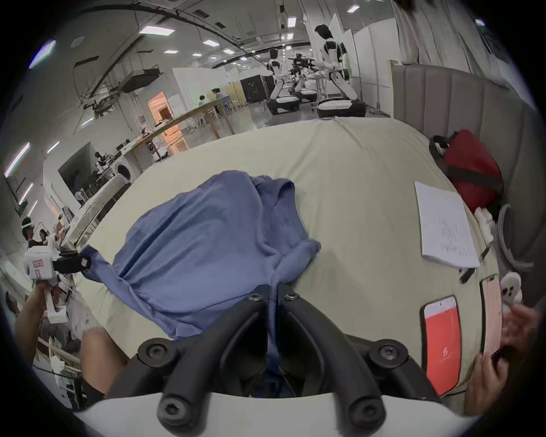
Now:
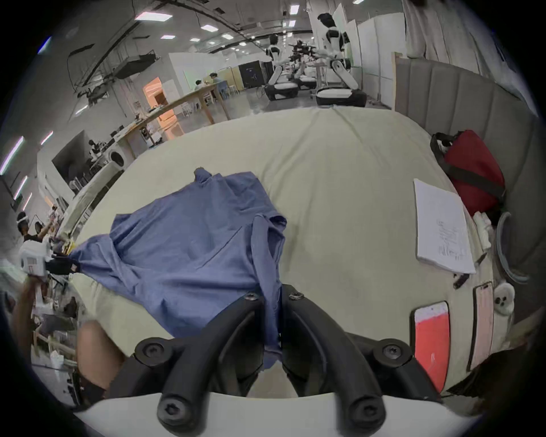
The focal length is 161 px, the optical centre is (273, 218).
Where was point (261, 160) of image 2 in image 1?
[268, 170]
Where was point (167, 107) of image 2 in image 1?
[173, 122]
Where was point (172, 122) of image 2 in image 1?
[177, 137]
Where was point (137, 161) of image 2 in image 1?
[144, 175]
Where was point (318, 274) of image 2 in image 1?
[328, 275]
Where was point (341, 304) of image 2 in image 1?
[351, 303]
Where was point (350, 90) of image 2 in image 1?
[349, 101]
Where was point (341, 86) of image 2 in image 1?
[341, 97]
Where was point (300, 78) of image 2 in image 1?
[300, 91]
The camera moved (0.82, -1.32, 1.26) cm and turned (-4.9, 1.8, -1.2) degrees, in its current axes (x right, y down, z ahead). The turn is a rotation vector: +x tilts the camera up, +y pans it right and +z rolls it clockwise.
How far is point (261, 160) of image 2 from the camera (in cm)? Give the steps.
In image 1: (268, 170)
Lens distortion: small
Without the rotation = (268, 170) rotated by (4.9, -1.8, 1.2) degrees = (264, 154)
Disparity in y = 154 - 160 = -6 px, too small to triangulate
Estimated depth ~ 44.1 cm
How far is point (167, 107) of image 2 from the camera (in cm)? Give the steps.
In image 1: (173, 122)
Lens distortion: too large to triangulate
Estimated depth ~ 132.4 cm
